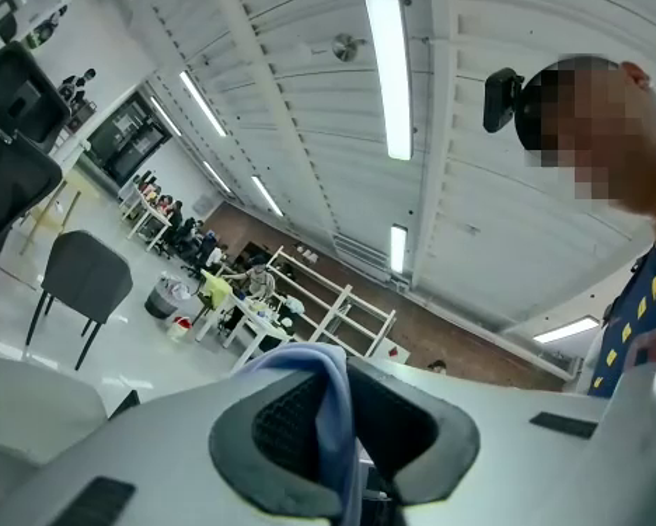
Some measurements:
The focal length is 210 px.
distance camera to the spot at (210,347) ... 2.6 m.
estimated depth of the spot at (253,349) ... 2.1 m.
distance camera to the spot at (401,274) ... 4.1 m.
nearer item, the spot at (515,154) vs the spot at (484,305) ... The spot at (515,154).
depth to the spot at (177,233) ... 4.6 m.
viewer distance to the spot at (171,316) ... 2.5 m.
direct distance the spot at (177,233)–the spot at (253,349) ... 4.2 m.
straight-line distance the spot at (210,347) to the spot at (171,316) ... 0.7 m.
